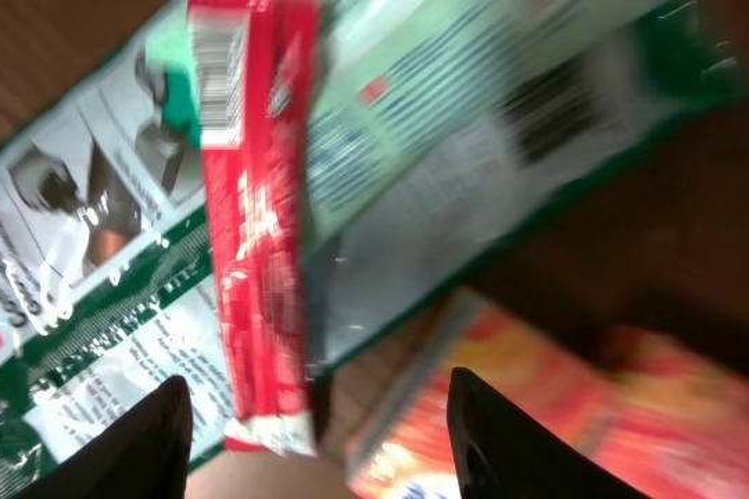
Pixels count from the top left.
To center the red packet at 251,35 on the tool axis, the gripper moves 1 cm left and 7 cm up.
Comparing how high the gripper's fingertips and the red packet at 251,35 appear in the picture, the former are lower.
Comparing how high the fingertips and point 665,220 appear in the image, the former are lower.
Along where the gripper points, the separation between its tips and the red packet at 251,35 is 5 cm.
